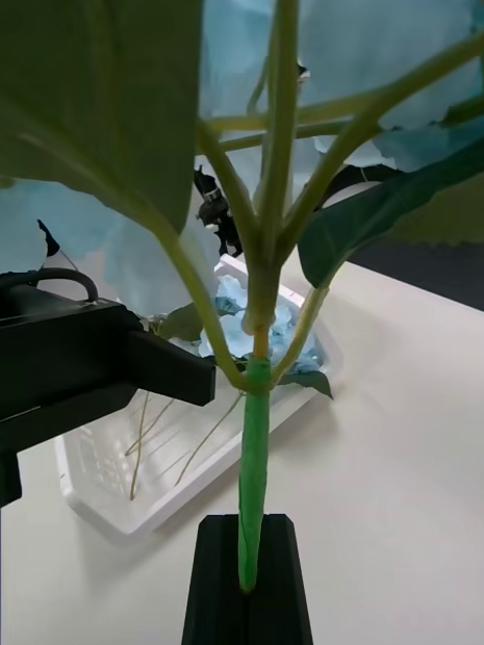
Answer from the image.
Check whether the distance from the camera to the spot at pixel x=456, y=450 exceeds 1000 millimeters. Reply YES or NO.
NO

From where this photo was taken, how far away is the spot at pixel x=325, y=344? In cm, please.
The spot at pixel x=325, y=344 sits about 50.8 centimeters away.

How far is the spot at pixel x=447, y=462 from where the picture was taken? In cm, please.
Roughly 41.3 centimeters from the viewpoint.

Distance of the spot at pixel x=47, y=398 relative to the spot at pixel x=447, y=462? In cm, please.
About 38.5 centimeters apart.

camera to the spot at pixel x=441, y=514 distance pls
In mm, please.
Close to 382 millimeters.

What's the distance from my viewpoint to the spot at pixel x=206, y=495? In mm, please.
I'd say 514 millimeters.

